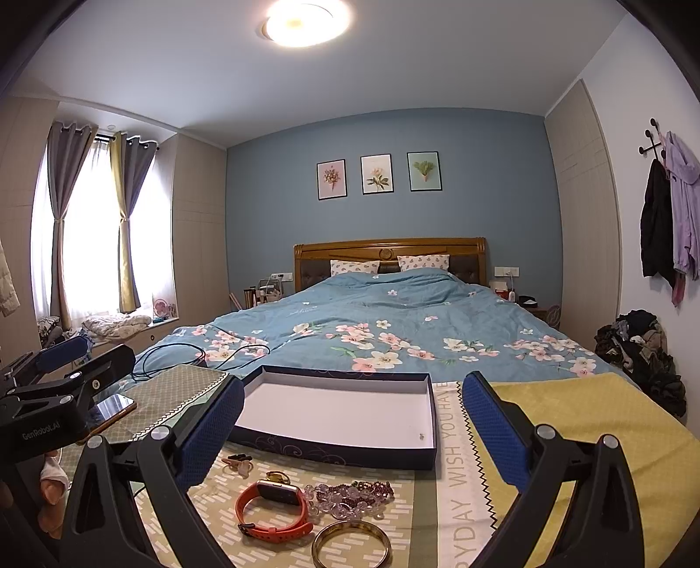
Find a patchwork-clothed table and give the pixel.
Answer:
[569,438]

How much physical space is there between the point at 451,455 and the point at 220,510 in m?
0.251

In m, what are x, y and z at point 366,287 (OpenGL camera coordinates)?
(0.112, 0.112, -2.013)

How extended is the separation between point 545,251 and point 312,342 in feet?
7.883

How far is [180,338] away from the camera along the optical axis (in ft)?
3.224

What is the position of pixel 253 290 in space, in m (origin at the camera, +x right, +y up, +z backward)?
(-0.991, 0.125, -2.602)

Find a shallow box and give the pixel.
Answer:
(341, 445)

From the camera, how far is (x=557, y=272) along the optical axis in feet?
6.678

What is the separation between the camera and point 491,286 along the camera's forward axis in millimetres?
2233

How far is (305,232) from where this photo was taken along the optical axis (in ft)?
8.576

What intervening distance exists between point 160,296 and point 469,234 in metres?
3.040

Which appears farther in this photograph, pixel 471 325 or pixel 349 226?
pixel 349 226

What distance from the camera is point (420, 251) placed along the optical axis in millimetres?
2269

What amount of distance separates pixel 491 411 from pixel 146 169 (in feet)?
10.255

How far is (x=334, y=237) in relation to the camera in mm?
2548

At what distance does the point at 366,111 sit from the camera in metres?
2.234

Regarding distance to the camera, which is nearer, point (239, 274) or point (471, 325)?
point (471, 325)

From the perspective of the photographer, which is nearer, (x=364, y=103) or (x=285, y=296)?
(x=364, y=103)

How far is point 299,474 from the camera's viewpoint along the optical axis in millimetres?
241
